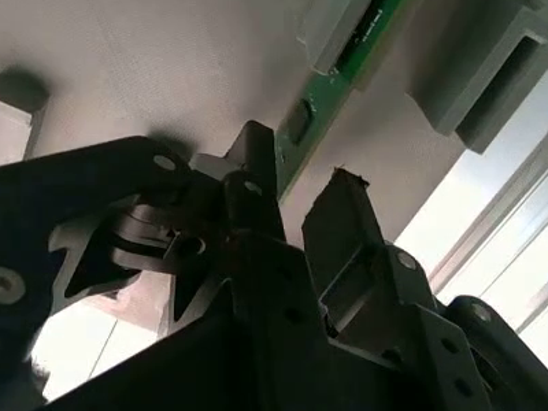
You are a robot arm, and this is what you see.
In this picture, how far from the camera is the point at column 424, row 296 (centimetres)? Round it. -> Estimated at 12 centimetres.
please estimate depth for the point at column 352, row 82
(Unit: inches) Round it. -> 5 inches or so.
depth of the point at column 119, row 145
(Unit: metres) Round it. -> Maybe 0.11 metres.
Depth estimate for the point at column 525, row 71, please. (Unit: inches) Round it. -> Somewhere near 5 inches.
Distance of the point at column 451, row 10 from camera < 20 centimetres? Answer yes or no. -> Yes.
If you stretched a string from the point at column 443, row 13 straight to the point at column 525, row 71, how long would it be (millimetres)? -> ~29 millimetres
